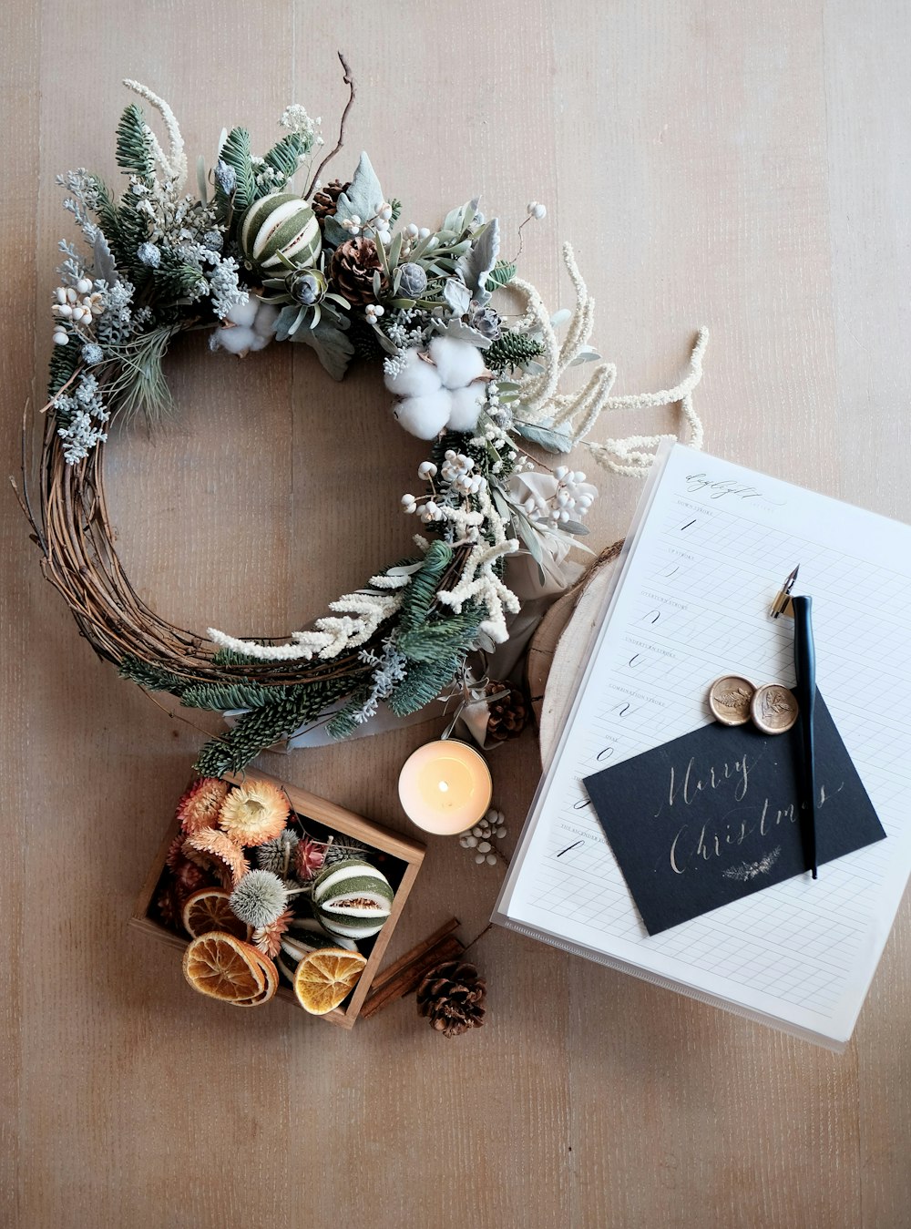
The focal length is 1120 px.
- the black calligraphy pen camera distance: 0.620m
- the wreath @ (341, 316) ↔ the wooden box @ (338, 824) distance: 0.298m
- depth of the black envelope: 0.625m
